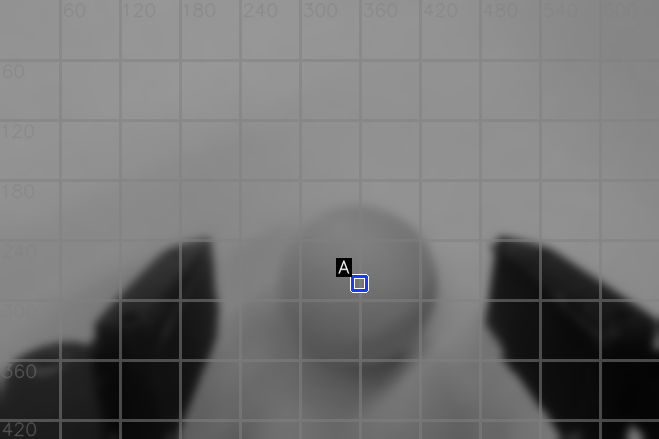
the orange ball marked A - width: 3.8 cm
